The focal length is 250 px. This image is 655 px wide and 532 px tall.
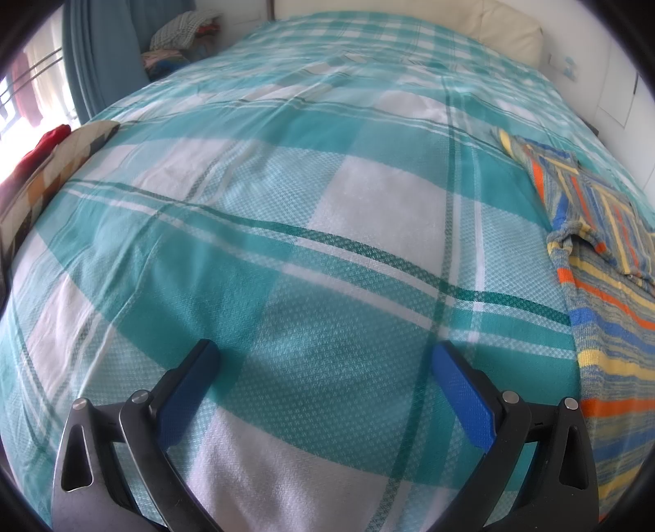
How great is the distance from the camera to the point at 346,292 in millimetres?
105

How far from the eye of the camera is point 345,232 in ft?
0.41

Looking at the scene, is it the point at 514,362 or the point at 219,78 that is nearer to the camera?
the point at 514,362

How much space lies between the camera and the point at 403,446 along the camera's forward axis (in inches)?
2.77

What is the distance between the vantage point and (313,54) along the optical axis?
50.3 centimetres

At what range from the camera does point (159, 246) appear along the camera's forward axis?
120 mm

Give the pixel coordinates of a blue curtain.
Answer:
[102,53]

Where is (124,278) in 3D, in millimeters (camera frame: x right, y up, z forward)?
(-113, -4, 109)

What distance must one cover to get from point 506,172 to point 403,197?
110mm

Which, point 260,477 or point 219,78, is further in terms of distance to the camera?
point 219,78

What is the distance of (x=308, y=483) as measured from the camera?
63mm

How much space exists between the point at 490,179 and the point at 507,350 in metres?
0.13

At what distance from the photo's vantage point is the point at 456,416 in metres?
0.07

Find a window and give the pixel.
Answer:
(25, 94)

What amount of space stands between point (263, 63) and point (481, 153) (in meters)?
0.57

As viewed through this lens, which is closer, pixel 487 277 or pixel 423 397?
pixel 423 397

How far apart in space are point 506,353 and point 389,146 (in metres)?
0.16

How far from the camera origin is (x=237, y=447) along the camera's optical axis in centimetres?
7.0

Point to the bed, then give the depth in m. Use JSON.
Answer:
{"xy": [287, 197], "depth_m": 0.139}

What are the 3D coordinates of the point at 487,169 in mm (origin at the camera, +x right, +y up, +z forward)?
(128, 80, 158)
